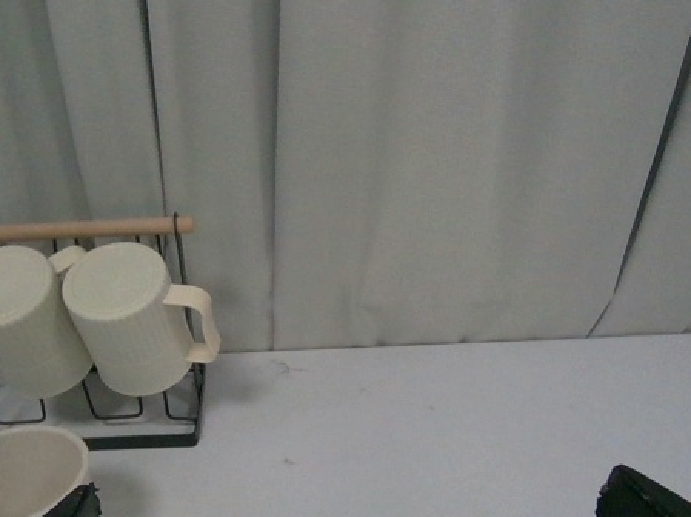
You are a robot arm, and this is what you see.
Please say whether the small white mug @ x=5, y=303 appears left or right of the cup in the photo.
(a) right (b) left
(b) left
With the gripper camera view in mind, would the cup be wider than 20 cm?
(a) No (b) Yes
(a) No
